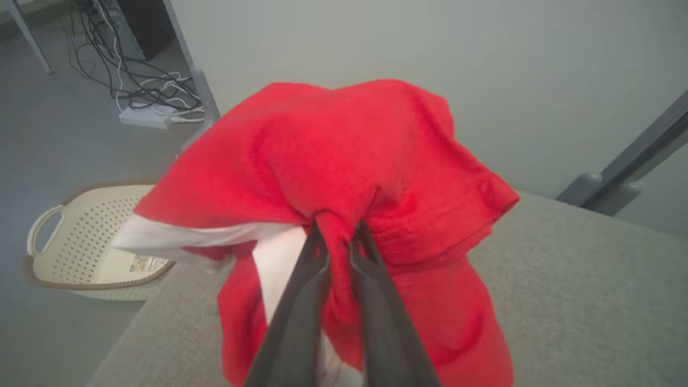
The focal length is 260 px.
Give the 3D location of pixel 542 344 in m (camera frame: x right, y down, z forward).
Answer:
(0.144, 0.114, 0.186)

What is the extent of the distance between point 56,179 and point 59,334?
0.483m

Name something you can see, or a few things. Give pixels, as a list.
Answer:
- red garment (344, 145)

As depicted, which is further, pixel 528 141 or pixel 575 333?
pixel 528 141

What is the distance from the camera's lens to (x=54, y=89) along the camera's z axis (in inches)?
39.29

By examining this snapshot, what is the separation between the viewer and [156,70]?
100.4 cm

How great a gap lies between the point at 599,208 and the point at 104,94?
1.541 meters

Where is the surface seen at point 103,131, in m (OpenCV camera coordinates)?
(-0.792, -0.184, 0.863)

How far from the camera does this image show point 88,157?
79.2 centimetres

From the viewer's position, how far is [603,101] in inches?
15.70

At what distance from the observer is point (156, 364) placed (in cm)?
18.3

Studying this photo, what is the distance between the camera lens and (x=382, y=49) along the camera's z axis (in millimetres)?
477

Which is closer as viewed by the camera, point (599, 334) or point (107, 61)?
point (599, 334)

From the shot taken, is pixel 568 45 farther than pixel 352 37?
No

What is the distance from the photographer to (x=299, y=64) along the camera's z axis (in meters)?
0.566

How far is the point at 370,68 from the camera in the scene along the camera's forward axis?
1.684 ft

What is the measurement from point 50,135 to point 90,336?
0.757 meters

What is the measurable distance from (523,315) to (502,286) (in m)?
0.024
